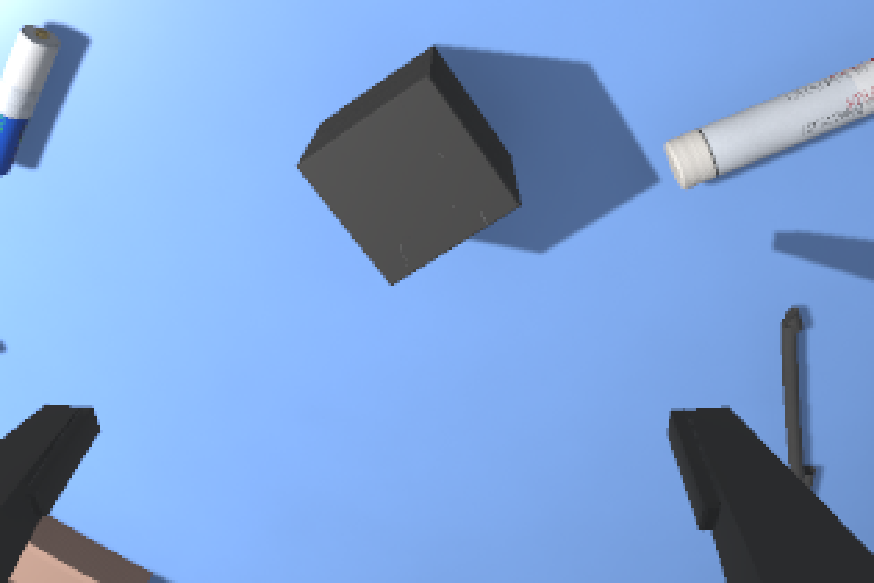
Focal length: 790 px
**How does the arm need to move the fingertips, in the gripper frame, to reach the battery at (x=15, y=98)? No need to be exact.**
5 inches to the left, 1 inch up, 5 inches forward

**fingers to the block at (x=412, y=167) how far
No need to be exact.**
4 inches

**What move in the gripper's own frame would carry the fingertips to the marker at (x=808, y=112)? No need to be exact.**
5 inches to the right, 1 inch up, 5 inches forward

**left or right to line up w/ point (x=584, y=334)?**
right

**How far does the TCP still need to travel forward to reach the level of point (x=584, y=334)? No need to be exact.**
6 inches

